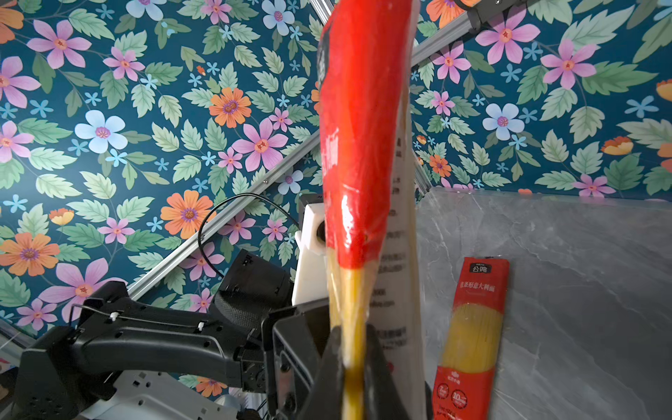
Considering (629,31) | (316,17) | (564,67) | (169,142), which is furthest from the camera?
(316,17)

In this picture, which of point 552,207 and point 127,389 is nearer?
point 127,389

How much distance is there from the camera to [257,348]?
9.64 inches

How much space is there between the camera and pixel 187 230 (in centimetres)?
61.9

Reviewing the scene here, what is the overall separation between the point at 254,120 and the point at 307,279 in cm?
60.0

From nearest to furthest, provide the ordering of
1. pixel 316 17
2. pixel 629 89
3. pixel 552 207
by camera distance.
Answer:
pixel 629 89
pixel 552 207
pixel 316 17

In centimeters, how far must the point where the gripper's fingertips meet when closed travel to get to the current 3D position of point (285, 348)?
7.2

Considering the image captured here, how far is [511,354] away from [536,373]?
3.7 centimetres

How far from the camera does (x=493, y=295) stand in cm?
42.2

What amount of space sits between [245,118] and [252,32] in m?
0.216

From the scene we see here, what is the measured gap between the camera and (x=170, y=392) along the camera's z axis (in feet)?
1.103

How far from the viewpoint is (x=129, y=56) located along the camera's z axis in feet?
1.773

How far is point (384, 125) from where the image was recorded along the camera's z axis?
0.072m

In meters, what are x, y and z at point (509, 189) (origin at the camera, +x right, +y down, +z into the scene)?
(0.423, -0.035, 0.636)

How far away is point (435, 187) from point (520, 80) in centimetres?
42.9

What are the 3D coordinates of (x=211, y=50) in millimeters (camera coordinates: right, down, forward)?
(-363, -367, 604)

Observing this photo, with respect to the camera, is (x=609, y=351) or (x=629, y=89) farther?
(x=629, y=89)

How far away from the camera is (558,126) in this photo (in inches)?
17.91

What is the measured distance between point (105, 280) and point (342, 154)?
2.575 ft

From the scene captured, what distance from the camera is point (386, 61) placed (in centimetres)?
7.1

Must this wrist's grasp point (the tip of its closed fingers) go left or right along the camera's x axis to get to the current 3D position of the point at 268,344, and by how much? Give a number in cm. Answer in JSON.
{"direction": "left", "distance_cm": 6.2}

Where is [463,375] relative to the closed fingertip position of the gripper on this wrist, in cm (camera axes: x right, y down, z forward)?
(17.0, 19.6, 26.3)

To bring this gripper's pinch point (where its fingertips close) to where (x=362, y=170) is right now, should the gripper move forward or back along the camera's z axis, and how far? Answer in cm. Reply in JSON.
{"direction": "back", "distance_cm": 2.4}

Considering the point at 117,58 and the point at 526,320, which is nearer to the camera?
the point at 526,320

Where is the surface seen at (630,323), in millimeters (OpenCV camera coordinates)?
(367, 151, 309)

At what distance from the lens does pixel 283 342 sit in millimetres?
145

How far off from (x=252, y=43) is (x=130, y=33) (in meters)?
0.263
